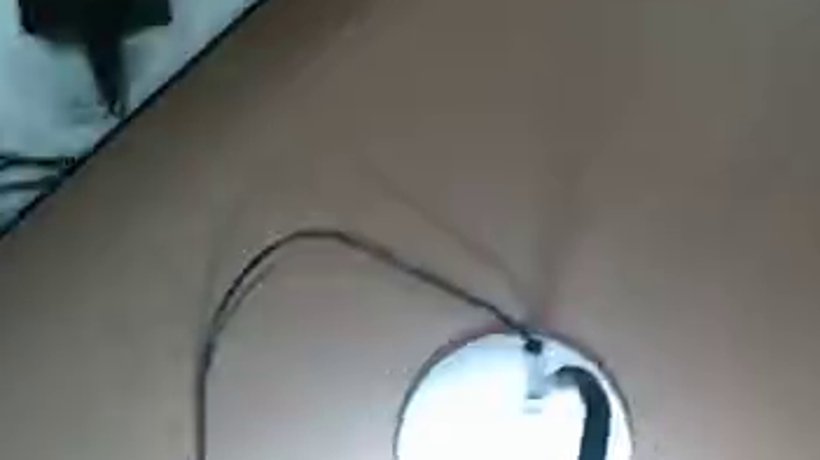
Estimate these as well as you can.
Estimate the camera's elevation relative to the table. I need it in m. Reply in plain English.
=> The camera is 0.549 metres above the table.
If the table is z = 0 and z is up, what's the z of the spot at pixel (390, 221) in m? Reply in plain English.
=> Relative to the table, the height of the spot at pixel (390, 221) is 0.000 metres.
